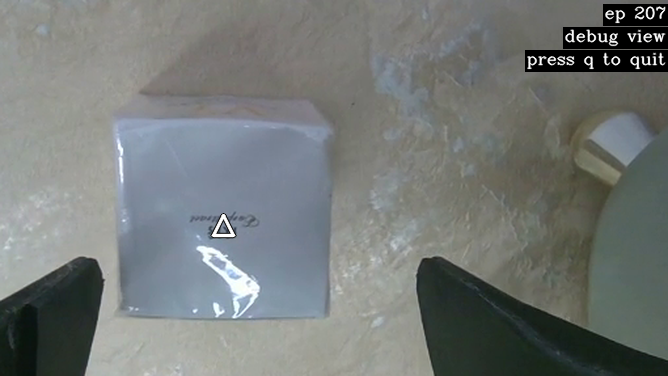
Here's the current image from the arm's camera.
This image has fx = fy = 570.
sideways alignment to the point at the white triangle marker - left by 0.4 inches
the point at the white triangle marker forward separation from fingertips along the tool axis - 0.3 inches
